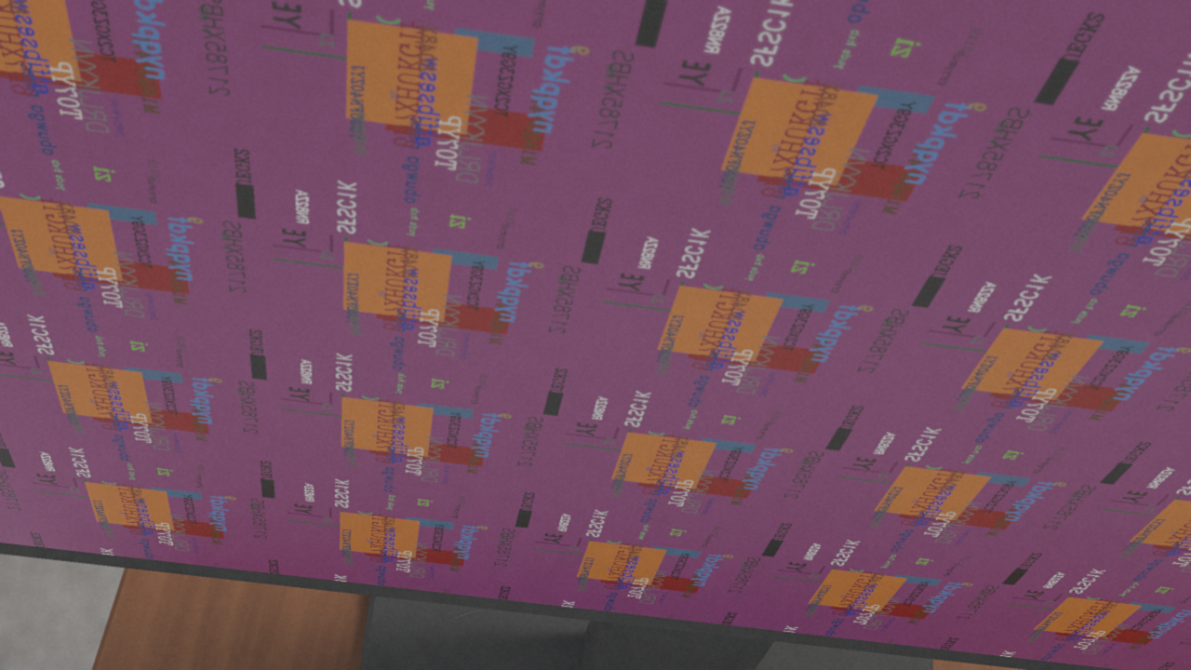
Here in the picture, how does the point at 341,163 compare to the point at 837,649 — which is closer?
the point at 341,163

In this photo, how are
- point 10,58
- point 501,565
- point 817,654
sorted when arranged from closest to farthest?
point 10,58 < point 501,565 < point 817,654

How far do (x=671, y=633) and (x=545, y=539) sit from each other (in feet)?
0.344

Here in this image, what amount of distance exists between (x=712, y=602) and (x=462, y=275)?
189 mm

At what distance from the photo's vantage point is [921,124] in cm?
29.5

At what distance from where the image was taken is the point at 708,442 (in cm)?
40.9

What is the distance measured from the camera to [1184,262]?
12.87 inches

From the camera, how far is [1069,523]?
43.6cm

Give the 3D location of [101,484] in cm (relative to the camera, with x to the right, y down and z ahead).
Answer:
(-13.5, 4.1, 45.6)

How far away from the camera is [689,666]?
58.4cm

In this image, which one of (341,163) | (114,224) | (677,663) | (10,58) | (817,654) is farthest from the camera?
(817,654)

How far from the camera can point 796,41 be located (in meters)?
0.278

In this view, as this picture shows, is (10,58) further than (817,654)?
No

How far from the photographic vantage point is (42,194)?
33.3 cm

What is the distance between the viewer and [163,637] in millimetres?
620

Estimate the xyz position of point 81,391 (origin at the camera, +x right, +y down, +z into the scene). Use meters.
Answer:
(-0.126, 0.014, 0.407)

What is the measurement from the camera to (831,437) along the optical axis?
0.402 meters

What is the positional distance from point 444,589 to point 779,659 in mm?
183

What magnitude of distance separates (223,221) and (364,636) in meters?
0.325

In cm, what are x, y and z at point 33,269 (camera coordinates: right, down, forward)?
(-12.1, -1.4, 35.9)

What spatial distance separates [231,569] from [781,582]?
166mm

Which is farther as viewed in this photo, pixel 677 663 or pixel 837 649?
pixel 837 649

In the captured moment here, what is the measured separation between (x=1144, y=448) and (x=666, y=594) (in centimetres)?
15.8
